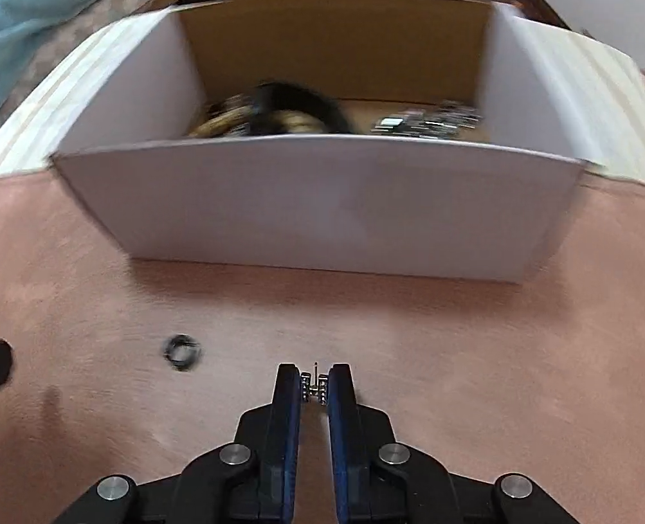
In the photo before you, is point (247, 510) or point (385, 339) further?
point (385, 339)

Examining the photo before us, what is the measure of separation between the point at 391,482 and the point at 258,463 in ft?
0.090

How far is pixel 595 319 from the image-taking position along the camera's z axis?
139mm

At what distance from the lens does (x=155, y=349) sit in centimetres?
14.7

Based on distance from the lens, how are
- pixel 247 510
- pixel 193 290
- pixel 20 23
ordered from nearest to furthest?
pixel 247 510 < pixel 193 290 < pixel 20 23

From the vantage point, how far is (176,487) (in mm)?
63

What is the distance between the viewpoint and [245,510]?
6.3cm

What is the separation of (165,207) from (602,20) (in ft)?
4.472

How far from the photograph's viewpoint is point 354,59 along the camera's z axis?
19.5 cm

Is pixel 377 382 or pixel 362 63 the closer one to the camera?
pixel 377 382

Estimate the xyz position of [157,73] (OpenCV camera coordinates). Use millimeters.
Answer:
(-83, -96, 173)

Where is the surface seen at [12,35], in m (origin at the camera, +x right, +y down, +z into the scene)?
(-0.345, -0.261, 0.286)

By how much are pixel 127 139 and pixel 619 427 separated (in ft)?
0.799

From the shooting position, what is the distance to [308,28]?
7.14 inches

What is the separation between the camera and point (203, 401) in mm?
136

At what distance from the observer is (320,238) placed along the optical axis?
0.142 meters

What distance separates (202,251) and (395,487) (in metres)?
0.121

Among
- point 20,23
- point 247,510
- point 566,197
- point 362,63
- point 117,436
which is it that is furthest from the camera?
point 20,23

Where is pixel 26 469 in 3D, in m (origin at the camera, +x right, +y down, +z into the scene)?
(-0.129, 0.089, 0.119)

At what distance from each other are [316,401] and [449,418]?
0.047 metres

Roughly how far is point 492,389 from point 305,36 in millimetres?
188

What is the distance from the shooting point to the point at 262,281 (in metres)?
0.161

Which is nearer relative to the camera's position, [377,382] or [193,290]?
[377,382]
